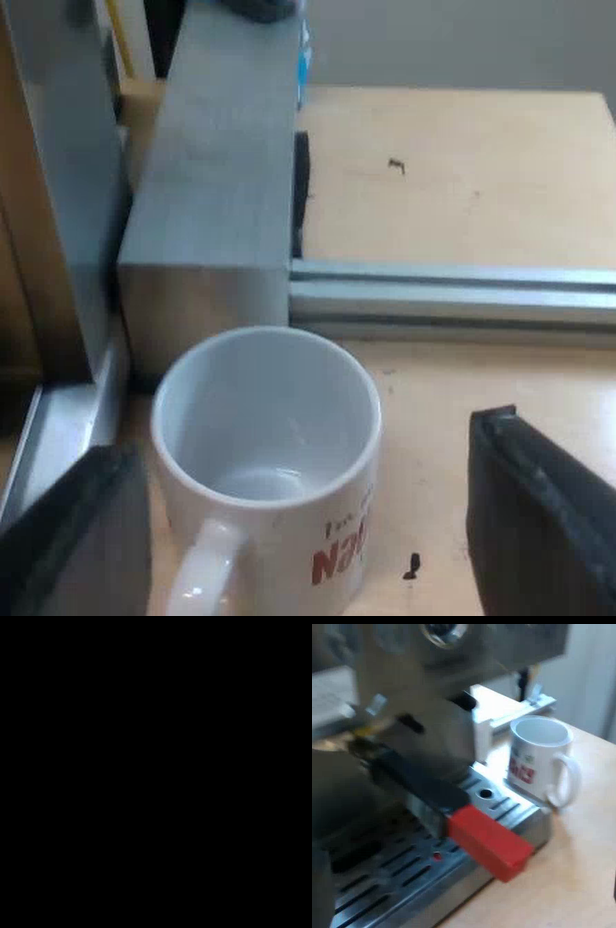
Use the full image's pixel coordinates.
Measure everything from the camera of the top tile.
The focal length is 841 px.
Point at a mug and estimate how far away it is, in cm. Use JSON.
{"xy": [271, 422], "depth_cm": 35.0}
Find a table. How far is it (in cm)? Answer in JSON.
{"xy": [485, 188], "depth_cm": 55.0}
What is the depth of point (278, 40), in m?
0.527
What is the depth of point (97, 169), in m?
0.370
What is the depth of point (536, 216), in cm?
53.0
